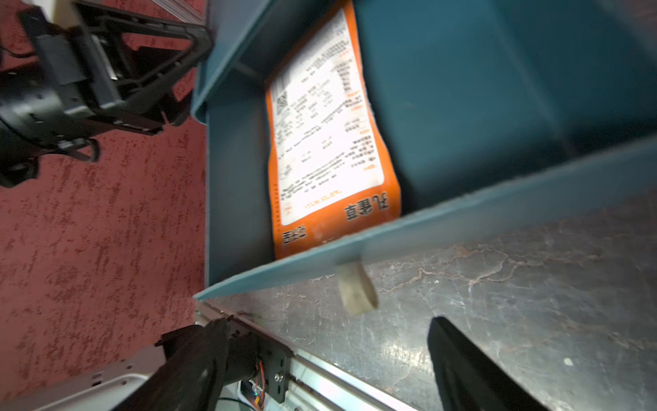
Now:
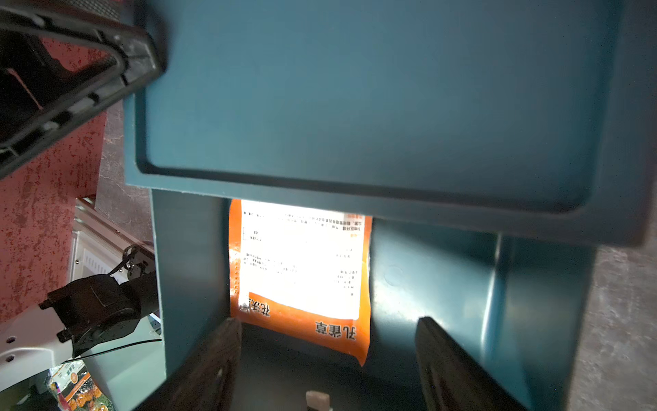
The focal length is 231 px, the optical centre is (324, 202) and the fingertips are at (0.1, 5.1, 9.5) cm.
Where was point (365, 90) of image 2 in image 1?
out of view
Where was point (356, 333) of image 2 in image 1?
[387, 199]
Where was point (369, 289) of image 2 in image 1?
[383, 137]
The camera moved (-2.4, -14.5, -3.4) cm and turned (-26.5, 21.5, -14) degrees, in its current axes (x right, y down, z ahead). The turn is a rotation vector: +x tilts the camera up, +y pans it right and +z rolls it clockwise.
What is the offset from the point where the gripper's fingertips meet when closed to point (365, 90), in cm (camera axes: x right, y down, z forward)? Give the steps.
Match in image 1: out of view, so can't triangulate
Depth ~ 7.6 cm
Right of the camera ~ 1.4 cm
Down from the camera ~ -3.4 cm
From the fingertips = (right, down, depth) - fingertips = (1.4, -3.4, 7.6) - (0.1, 5.1, 9.5) = (1.3, -8.5, -1.9) cm
Would closing now pinch that exact spot? no
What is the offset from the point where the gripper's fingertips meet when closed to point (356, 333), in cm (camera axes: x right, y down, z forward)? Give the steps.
Match in image 1: (387, 199)
Lens distortion: small
Corrected for the turn = (387, 199) rotated by (26.5, -21.5, 14) degrees = (313, 91)
Disparity in y = 91 - 333 = -242 px
Pixels from centre = 91 - 202 = -111 px
Depth = (focal length * move down - pixels from centre * move ahead) / disparity = (231 * (-14.5) - (-111) * (-3.4)) / (-242) = (-3349.5 - 377.4) / (-242) = -3726.9 / (-242) = 15.4 cm
Right of the camera ~ 2.1 cm
Down from the camera ~ 8.2 cm
From the fingertips = (right, down, depth) - fingertips = (2.1, 8.2, 15.4) - (0.1, 5.1, 9.5) = (2.0, 3.1, 5.9) cm
Would closing now pinch that exact spot? no
